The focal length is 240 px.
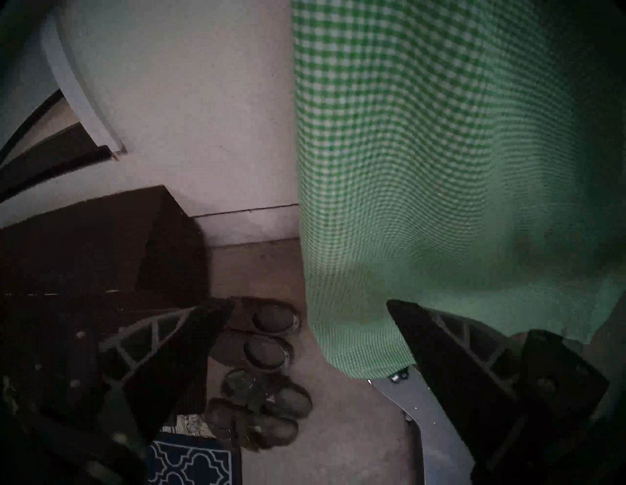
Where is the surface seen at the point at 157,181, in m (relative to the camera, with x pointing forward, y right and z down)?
(0.547, -0.378, -0.147)

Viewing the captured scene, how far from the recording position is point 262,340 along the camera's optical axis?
2.083 feet

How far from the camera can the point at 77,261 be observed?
45.2cm

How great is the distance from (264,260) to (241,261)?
0.085 meters

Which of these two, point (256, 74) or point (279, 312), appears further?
point (279, 312)

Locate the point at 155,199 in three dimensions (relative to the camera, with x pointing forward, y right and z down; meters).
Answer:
(0.538, -0.375, -0.100)

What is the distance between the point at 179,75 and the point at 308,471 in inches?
35.88

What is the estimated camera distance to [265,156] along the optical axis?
21.01 inches

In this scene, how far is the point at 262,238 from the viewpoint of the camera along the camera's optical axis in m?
0.847

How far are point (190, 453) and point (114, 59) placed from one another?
0.907m

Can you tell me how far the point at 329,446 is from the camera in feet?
1.786

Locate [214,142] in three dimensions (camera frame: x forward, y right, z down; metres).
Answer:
(0.485, -0.206, -0.209)

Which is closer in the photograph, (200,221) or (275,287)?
(200,221)

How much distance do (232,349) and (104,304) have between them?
0.338 m

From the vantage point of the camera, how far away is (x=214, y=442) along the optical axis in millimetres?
545

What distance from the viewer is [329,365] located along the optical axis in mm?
651

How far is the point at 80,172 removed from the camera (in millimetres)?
474

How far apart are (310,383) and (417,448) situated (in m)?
0.336

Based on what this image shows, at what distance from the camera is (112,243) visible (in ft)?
1.555

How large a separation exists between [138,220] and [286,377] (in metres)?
0.555

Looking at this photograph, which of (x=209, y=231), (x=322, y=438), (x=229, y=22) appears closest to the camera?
(x=229, y=22)

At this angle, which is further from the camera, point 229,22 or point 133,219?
point 133,219

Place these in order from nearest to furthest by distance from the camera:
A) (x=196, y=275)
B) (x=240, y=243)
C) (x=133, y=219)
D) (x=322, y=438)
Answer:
1. (x=133, y=219)
2. (x=322, y=438)
3. (x=196, y=275)
4. (x=240, y=243)
